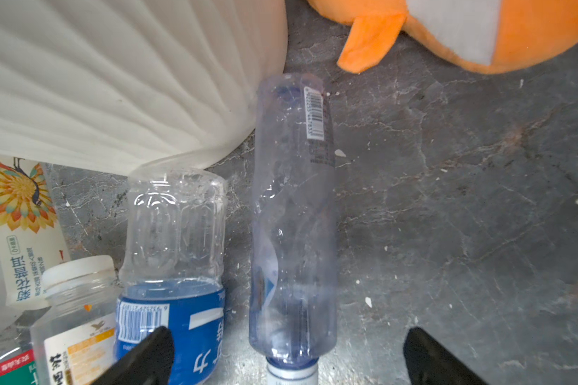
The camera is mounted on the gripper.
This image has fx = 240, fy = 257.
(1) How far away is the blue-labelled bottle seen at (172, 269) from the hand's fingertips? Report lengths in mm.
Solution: The fingertips are 81 millimetres from the blue-labelled bottle seen at (172, 269).
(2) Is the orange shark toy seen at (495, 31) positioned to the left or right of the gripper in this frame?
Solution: Right!
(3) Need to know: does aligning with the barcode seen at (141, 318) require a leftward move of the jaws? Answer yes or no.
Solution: yes
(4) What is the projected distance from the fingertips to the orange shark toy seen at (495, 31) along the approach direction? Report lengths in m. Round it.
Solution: The orange shark toy seen at (495, 31): 0.08 metres.
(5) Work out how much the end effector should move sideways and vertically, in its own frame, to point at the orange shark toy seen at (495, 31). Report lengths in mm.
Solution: In the gripper's frame, pointing the fingers straight at the orange shark toy seen at (495, 31) calls for a shift of 104 millimetres to the right and 105 millimetres up.
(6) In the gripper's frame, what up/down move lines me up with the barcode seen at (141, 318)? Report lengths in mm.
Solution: The up/down move of the end effector in its own frame that lines it up with the barcode seen at (141, 318) is 24 millimetres down.
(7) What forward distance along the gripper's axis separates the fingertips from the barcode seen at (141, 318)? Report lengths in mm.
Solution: 28 millimetres along the approach axis.
